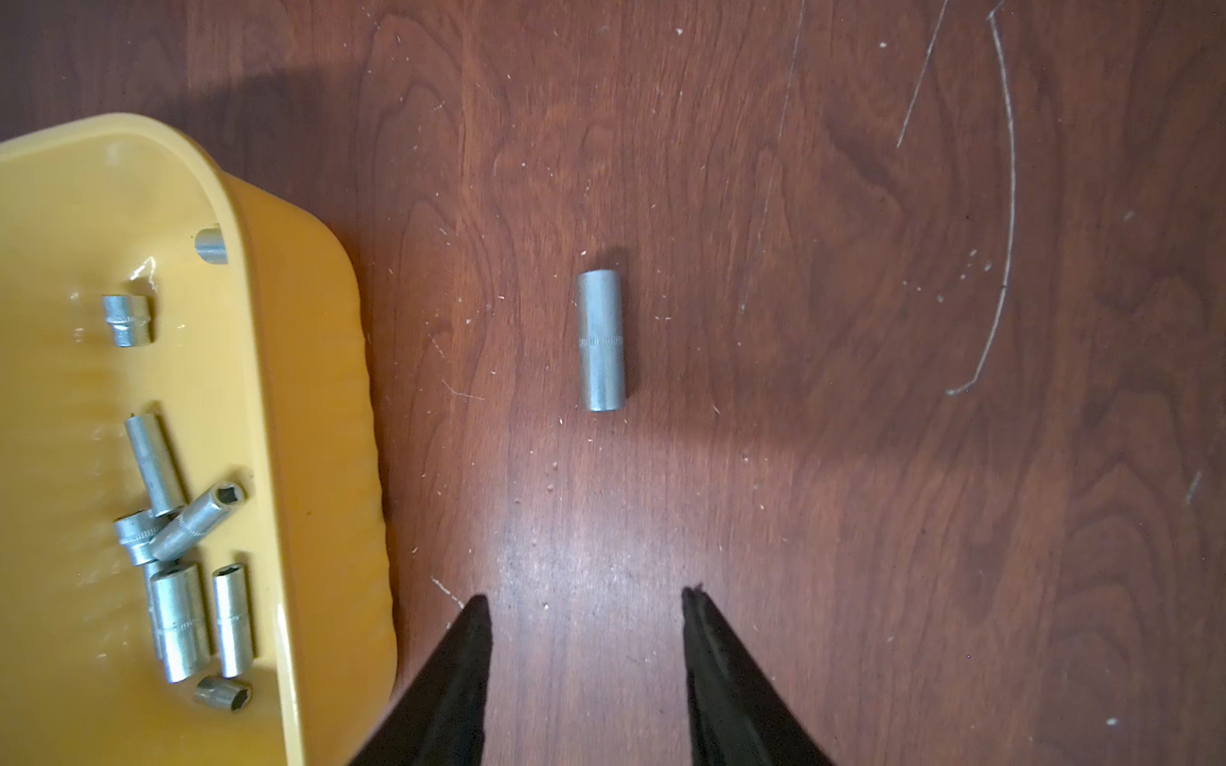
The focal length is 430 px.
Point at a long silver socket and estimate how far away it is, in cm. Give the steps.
Pixel: (211, 509)
Edge pixels: (154, 556), (238, 485)
Apparent span = √((238 − 154)² + (556 − 485)²) = 110 px
Physical span ≈ 5.2 cm
Depth = focal length × physical span / apparent span = 430 × 5.2 / 110 = 20.3 cm
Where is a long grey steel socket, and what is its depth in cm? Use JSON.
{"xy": [602, 341], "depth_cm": 15.4}
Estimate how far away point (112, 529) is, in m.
0.21
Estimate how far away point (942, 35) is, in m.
0.14
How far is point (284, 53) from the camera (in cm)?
18.9
